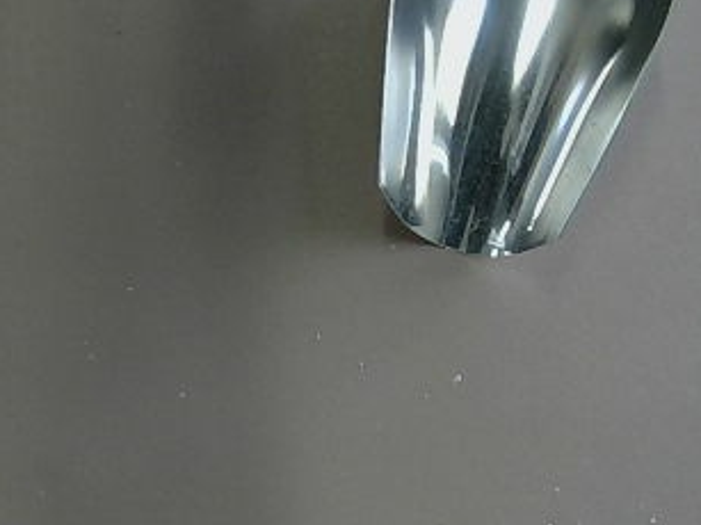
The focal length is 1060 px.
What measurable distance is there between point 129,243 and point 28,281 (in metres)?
0.040

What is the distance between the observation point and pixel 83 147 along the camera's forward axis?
404mm

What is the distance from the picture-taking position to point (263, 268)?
399 mm

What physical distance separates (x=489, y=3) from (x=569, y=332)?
0.125 meters

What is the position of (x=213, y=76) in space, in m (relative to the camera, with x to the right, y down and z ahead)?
(-0.052, -0.071, 0.404)

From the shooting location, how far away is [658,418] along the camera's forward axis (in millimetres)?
390

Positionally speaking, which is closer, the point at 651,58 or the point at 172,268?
the point at 651,58

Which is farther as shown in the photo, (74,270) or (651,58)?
(74,270)

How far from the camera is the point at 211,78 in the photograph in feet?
1.326

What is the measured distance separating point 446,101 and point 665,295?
0.363 ft

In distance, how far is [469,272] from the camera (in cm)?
39.6

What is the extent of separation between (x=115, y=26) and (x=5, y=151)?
63mm

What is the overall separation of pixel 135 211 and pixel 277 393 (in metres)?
0.087

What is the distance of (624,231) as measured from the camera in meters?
0.395

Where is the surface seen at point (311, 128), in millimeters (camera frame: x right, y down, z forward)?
(-15, -51, 402)

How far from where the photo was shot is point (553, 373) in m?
0.392

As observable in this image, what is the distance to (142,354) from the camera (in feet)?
1.306

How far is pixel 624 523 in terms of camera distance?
38.8 cm

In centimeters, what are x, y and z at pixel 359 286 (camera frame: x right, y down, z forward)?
(0.4, 0.9, 39.7)

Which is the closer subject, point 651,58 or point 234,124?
point 651,58

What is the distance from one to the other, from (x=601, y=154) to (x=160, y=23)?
0.174m
